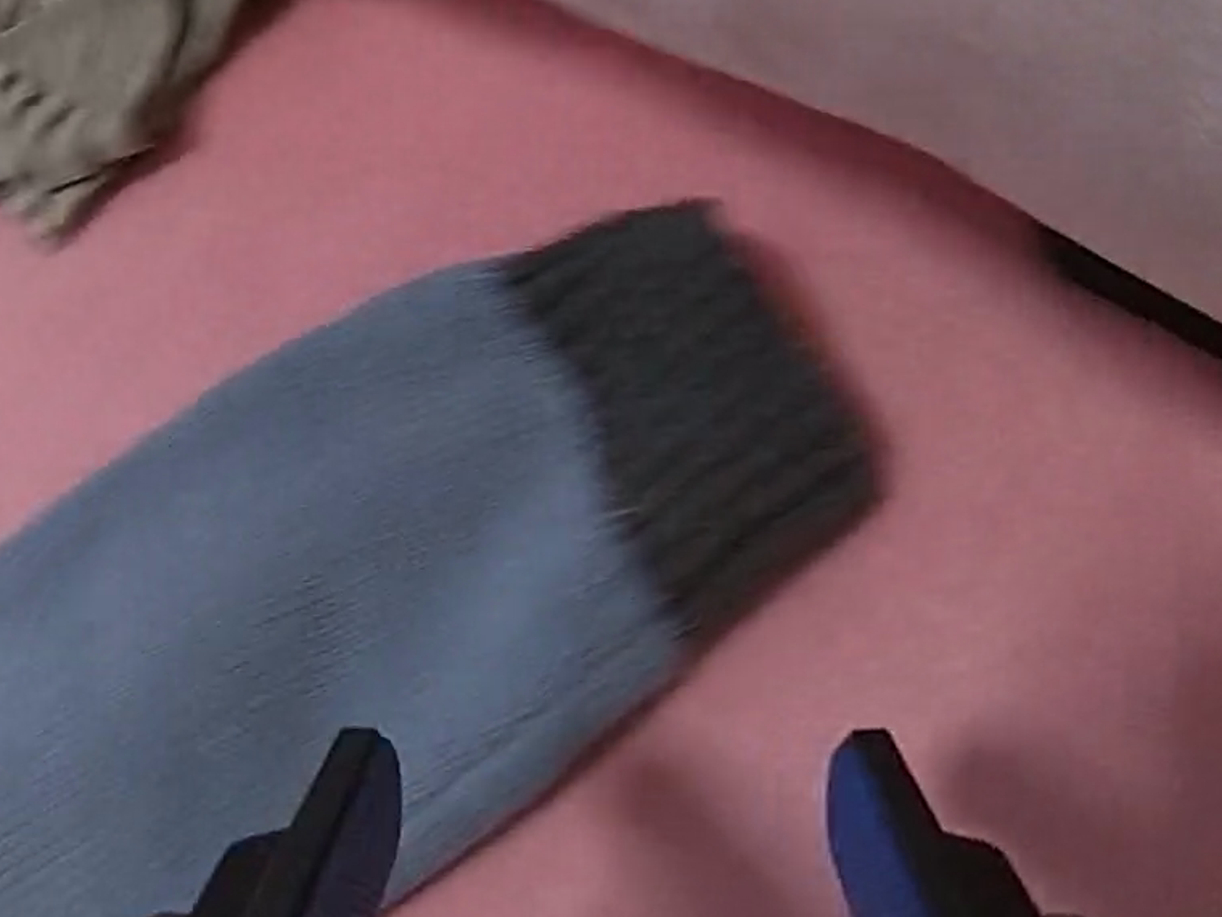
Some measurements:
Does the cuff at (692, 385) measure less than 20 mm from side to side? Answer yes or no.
no

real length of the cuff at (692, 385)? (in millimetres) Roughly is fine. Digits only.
75

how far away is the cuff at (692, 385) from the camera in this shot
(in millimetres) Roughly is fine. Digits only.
175

